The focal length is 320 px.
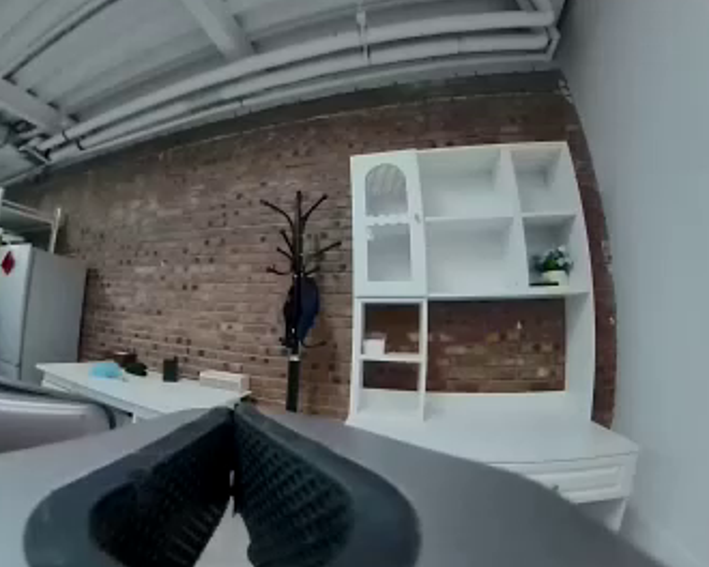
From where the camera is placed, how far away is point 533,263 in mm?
1607

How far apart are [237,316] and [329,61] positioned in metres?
1.61

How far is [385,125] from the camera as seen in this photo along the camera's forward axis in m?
1.89

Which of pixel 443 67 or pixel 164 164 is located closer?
pixel 443 67

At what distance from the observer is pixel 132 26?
1.37 meters

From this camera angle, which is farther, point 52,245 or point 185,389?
point 52,245

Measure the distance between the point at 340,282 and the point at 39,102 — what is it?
9.985ft

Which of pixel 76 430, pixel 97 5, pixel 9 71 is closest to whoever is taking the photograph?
pixel 76 430

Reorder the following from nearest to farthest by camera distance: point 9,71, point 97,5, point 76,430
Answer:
point 76,430
point 97,5
point 9,71

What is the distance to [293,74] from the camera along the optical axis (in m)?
1.69

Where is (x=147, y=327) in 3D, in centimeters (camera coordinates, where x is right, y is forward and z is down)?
(-139.4, 193.5, 34.6)

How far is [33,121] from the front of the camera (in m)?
1.68

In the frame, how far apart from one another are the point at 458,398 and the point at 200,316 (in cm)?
151.6

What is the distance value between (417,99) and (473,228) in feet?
2.93

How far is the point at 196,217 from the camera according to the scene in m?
1.98

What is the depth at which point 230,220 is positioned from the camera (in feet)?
6.38

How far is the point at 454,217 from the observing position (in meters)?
1.47

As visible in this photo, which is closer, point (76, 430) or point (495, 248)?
point (76, 430)

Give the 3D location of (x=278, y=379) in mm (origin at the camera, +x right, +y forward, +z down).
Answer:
(-405, 1798, 547)

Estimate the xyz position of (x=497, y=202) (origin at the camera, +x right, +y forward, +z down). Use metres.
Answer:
(0.717, 1.636, -0.374)

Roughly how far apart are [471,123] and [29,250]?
2975mm

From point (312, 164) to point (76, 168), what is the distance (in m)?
2.44

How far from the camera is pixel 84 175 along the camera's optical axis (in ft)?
7.18
